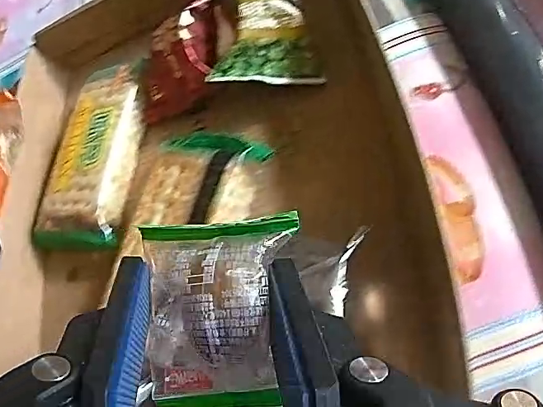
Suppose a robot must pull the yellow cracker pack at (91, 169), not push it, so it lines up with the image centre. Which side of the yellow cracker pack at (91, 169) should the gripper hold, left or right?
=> right
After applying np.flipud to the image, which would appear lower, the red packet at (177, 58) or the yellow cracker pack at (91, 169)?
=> the red packet
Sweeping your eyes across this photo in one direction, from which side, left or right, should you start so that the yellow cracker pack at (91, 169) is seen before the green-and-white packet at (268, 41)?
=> left
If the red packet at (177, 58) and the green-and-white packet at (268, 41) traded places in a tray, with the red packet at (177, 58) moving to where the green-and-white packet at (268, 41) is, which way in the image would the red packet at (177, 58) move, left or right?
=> right
